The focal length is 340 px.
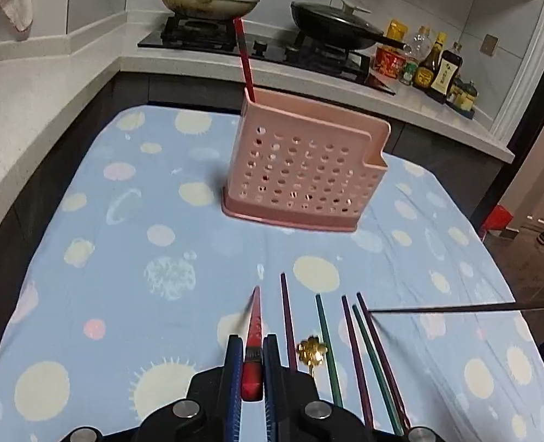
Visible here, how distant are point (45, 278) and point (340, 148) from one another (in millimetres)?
330

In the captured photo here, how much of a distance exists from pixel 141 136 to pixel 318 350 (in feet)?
1.363

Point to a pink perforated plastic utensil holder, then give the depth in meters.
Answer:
(300, 169), 0.370 meters

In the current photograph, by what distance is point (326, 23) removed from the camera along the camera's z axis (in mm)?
898

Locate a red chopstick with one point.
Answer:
(253,339)

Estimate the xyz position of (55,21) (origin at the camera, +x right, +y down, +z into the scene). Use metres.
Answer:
(-0.498, -0.497, 0.574)

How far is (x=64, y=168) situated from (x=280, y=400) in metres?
0.530

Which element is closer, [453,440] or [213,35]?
[453,440]

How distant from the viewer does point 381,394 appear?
0.272 meters

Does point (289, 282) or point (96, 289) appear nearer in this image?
point (96, 289)

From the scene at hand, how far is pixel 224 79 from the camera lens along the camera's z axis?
760mm

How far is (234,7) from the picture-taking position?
832 mm

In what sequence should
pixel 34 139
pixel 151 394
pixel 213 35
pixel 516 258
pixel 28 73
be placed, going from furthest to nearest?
pixel 516 258 > pixel 213 35 > pixel 28 73 > pixel 34 139 > pixel 151 394

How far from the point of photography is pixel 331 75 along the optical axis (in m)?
0.890

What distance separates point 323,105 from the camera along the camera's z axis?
0.384 m

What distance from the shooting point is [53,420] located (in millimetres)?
176

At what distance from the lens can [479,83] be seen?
116.0 cm

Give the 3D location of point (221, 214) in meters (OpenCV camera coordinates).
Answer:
(-0.061, -0.009, 0.402)

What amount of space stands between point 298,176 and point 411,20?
1329 mm
